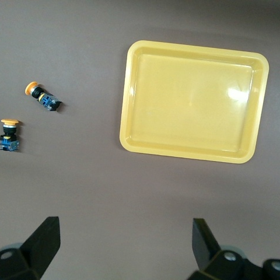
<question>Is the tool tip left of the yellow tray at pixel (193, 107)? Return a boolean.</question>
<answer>true</answer>
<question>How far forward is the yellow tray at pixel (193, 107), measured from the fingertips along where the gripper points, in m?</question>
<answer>0.415 metres</answer>
